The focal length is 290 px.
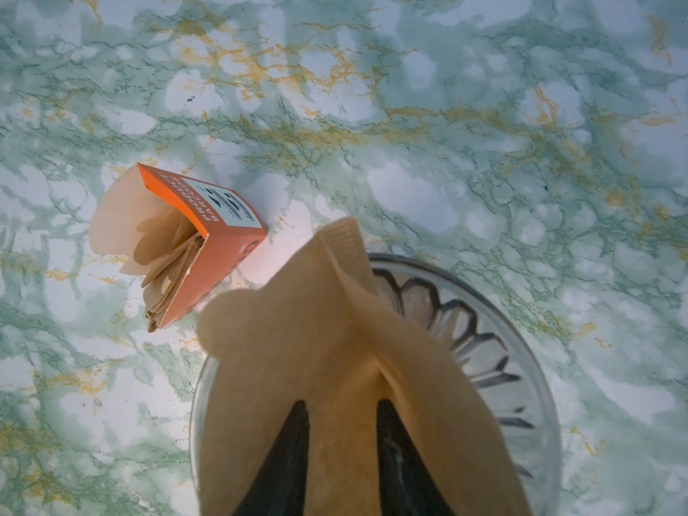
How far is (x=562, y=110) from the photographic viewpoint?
0.24 meters

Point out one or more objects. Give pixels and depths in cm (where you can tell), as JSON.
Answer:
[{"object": "dripper", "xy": [486, 357]}, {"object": "counter", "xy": [486, 112], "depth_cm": 24.6}, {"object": "coffee filter", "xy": [330, 348]}, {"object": "filter packet", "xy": [213, 255]}]

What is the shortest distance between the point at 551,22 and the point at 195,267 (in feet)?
1.09

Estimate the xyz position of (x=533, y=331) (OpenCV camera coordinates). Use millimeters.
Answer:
(158, 57, 244)

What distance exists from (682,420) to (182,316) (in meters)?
0.42

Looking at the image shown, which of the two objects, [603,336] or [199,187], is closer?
[199,187]

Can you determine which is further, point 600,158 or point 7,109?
point 7,109

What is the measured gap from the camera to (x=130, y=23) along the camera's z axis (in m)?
0.28

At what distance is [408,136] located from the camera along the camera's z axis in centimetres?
25.3

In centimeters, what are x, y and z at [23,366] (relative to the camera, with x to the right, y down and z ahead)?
(-32.7, 10.3, 29.4)

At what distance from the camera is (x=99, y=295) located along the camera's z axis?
0.28 metres

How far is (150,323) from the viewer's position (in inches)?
9.41

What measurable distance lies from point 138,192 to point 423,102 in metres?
0.23

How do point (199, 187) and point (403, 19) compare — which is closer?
point (199, 187)

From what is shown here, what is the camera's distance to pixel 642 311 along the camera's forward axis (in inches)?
9.24

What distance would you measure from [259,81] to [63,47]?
8.43 inches

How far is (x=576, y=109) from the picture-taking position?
239 millimetres

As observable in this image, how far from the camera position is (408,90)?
9.95 inches
